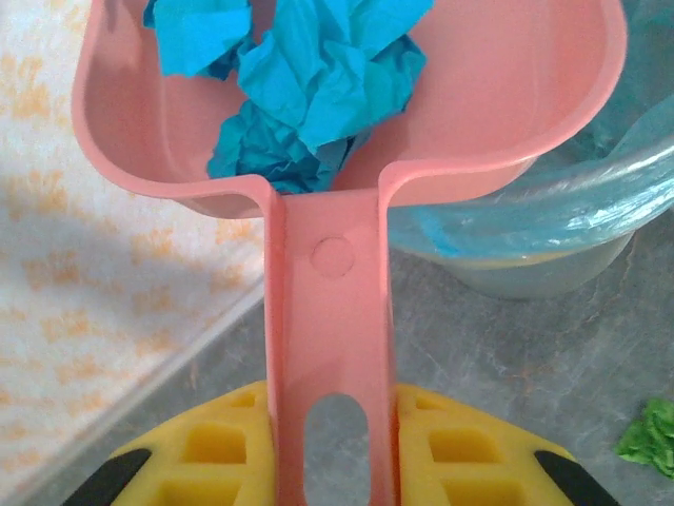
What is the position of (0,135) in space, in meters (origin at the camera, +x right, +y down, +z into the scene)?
(-0.253, -0.085, 0.303)

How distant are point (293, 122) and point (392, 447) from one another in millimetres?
78

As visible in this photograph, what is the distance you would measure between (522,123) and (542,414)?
1.154ft

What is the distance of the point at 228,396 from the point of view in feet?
0.262

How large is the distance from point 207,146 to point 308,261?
6.4 centimetres

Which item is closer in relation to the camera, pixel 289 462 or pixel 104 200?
pixel 289 462

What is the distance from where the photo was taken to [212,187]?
88 mm

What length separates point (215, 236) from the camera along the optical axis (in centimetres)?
48.6

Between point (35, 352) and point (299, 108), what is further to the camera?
point (35, 352)

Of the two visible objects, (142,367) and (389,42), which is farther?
(142,367)

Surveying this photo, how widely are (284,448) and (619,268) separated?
42.1 cm

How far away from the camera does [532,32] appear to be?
11.9cm

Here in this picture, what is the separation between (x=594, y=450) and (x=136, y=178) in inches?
16.53

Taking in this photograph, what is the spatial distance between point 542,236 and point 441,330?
25.2 cm

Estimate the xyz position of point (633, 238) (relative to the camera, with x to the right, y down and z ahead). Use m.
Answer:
(0.284, -0.010, 0.397)

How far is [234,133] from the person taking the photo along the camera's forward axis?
0.381 feet

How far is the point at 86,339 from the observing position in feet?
1.641

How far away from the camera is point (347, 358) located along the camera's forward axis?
0.269 ft

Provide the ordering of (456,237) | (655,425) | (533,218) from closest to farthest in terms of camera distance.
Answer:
1. (533,218)
2. (456,237)
3. (655,425)

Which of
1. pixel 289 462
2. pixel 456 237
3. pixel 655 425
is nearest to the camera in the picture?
pixel 289 462

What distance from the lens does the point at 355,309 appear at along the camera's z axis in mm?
84

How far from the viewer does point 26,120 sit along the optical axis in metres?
0.305

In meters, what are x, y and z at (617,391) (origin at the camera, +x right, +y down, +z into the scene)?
(0.245, 0.126, 0.362)
